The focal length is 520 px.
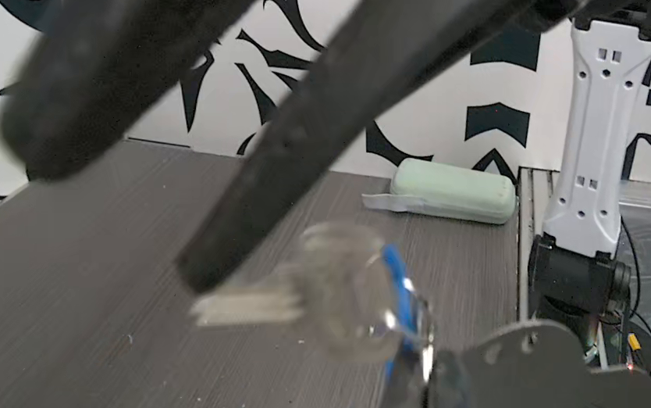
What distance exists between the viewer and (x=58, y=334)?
2.104ft

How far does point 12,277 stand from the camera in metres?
0.718

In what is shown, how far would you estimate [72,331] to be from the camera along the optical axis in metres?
0.644

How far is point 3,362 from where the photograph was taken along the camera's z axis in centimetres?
62.0

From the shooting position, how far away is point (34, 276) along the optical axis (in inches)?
28.26

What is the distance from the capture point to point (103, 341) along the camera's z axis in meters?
0.627

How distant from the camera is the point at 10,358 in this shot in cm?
62.4

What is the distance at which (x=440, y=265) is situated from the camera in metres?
0.657

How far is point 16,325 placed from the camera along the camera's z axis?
65.8cm
